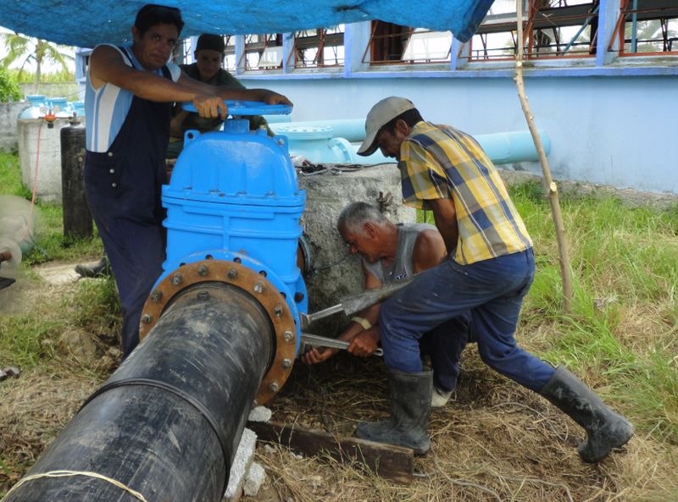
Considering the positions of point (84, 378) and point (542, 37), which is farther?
point (542, 37)

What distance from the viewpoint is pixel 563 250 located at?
4.29 meters

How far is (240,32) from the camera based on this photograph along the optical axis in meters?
3.78

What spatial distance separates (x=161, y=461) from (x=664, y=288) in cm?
403

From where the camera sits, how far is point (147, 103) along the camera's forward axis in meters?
3.09

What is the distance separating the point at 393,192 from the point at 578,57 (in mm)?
4217

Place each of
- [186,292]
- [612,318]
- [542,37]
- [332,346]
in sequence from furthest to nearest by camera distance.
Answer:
[542,37]
[612,318]
[332,346]
[186,292]

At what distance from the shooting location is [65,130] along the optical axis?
6.40m

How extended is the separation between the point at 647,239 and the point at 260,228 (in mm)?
3920

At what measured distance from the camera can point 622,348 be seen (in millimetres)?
3895

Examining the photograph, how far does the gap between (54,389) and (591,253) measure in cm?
384

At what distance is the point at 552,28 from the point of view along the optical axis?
7.81m

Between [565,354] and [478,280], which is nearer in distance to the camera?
[478,280]

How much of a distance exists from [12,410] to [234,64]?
11321mm

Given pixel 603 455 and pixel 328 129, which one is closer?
pixel 603 455

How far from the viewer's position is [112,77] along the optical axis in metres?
2.85

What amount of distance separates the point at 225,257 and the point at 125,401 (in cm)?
102

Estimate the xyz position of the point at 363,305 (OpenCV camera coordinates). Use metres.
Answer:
(0.11, 0.25, 3.10)

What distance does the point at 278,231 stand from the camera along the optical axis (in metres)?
2.64

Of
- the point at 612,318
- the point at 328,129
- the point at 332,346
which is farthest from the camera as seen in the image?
the point at 328,129

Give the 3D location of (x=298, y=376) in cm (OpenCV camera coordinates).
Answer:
(-22, 68, 364)

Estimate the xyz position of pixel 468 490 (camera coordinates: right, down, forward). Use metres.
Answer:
(0.54, 1.00, 2.78)

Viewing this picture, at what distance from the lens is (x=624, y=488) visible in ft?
9.12
